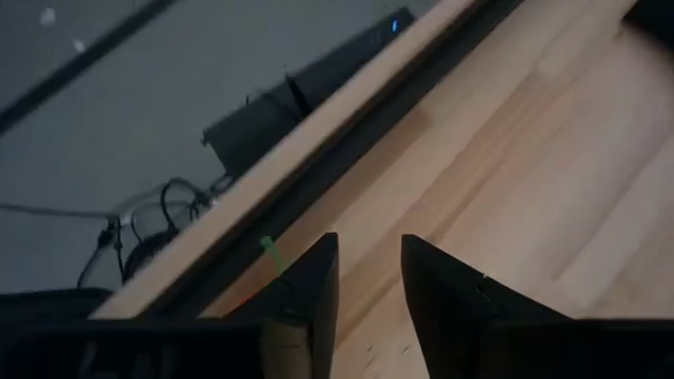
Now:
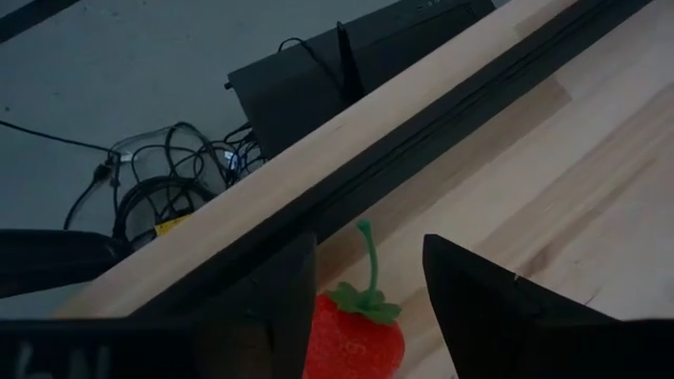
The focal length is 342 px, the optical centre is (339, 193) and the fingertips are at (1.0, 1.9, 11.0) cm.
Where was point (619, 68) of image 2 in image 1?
[467, 93]
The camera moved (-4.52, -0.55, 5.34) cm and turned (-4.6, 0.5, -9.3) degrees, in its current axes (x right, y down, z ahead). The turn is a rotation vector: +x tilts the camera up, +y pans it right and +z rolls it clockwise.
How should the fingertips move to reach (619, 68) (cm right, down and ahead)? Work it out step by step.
In image 1: (467, 93)
Lens distortion: small
With the camera's turn undone = (467, 93) rotated by (4.6, -0.5, 9.3) degrees = (484, 85)
Shift in x = 484 - 619 = -135 px
Pixels from centre = 484 - 339 = 145 px
Depth = (focal length × move right - pixels from centre × move ahead) / shift = (342 × (-4.52) - 145 × 5.34) / (-135) = (-1545.84 - 774.3) / (-135) = -2320.14 / (-135) = 17.2 cm
Right of the camera ≈ 14.3 cm
Down from the camera ≈ -6.3 cm
From the fingertips = (right, down, depth) - fingertips = (14.3, -6.3, 17.2) - (1.0, 1.9, 11.0) = (13.3, -8.2, 6.2) cm
Would the fingertips close on that exact spot? no
